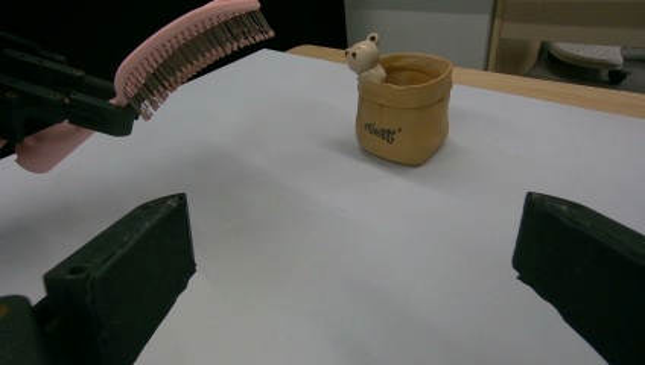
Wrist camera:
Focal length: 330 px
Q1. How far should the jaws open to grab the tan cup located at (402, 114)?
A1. Approximately 7.4 cm.

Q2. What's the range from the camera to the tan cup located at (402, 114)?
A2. Approximately 26.5 cm.

